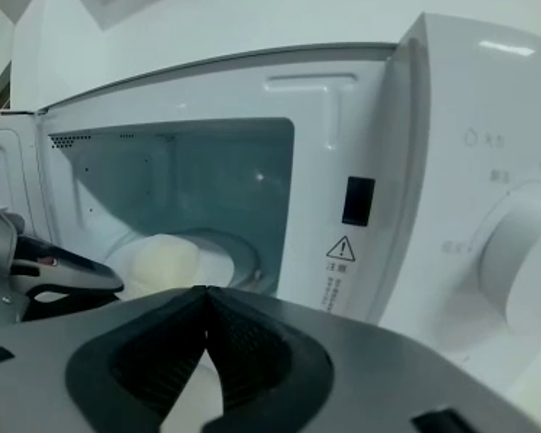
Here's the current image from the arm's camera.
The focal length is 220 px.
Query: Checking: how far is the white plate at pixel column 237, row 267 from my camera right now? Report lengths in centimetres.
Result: Approximately 27.4 cm
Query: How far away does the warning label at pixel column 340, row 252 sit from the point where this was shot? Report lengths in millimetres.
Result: Approximately 108 mm
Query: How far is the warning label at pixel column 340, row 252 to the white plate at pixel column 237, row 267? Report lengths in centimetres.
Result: Approximately 18.7 cm
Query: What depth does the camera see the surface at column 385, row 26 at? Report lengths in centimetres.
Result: Approximately 27.3 cm
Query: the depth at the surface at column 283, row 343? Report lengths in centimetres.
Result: Approximately 7.3 cm
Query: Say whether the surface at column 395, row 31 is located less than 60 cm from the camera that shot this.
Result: Yes
